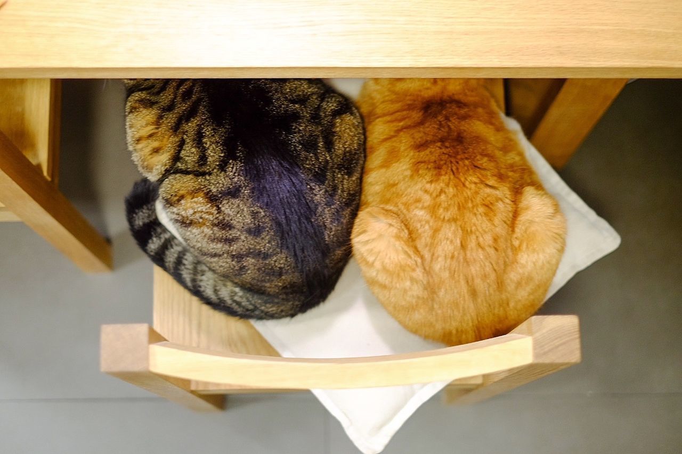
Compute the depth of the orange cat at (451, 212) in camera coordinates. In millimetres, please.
That's 885 mm.
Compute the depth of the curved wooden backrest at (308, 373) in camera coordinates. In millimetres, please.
That's 622 mm.
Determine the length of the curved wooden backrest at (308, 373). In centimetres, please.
It's 41.1 cm long.
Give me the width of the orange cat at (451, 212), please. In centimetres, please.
Just about 24.2 cm.
